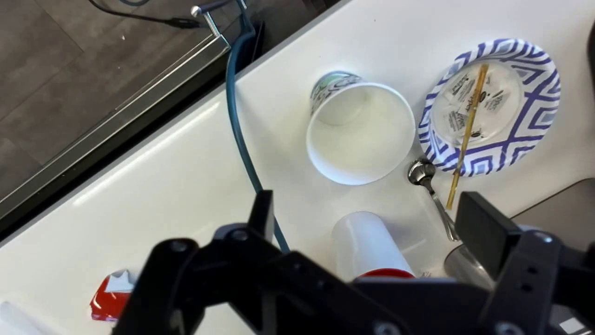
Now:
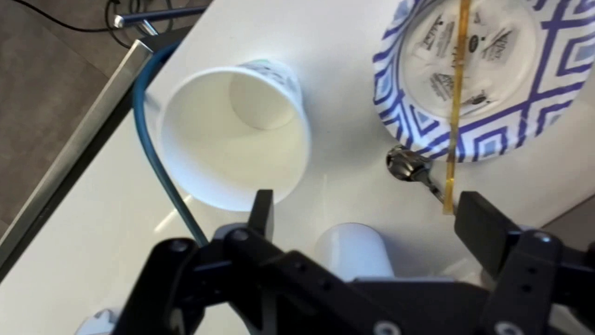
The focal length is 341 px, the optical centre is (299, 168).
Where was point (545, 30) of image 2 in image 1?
[526, 98]
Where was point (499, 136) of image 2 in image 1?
[487, 161]
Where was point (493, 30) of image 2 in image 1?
[495, 90]
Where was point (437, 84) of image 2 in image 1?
[453, 119]
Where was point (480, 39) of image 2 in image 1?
[487, 94]
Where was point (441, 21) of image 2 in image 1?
[467, 78]
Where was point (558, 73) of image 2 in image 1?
[529, 127]
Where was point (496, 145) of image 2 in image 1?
[485, 168]
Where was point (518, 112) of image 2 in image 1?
[500, 147]
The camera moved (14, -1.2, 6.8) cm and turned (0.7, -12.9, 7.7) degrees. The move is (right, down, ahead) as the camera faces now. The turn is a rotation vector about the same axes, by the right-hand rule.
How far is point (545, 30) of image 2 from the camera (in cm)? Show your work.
Match in image 1: (526, 98)
Lens distortion: small
With the camera's turn undone = (526, 98) rotated by (-0.7, 12.9, -7.7) degrees = (643, 47)
Shift in x = 643 - 545 = 98 px
Pixels from centre = 643 - 299 = 344 px
Depth = (focal length * move right - pixels from centre * move ahead) / shift = (341 * 14 - 344 * 6.8) / 98 = (4774 - 2339.2) / 98 = 2434.8 / 98 = 24.8 cm
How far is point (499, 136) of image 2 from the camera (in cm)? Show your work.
Match in image 1: (487, 161)
Lens distortion: small
With the camera's turn undone = (487, 161) rotated by (-0.7, 12.9, -7.7) degrees = (600, 129)
Shift in x = 600 - 499 = 101 px
Pixels from centre = 600 - 299 = 301 px
Depth = (focal length * move right - pixels from centre * move ahead) / shift = (341 * 14 - 301 * 6.8) / 101 = (4774 - 2046.8) / 101 = 2727.2 / 101 = 27.0 cm
